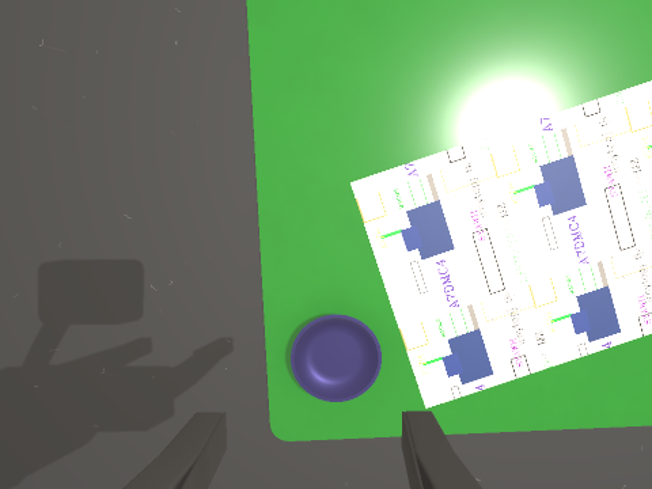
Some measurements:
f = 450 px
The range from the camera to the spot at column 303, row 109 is 0.37 m.
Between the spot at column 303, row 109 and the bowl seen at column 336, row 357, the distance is 0.21 m.
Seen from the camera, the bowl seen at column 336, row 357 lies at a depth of 0.39 m.
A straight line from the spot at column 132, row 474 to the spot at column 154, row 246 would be 0.21 m long.
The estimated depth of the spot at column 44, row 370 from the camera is 0.40 m.
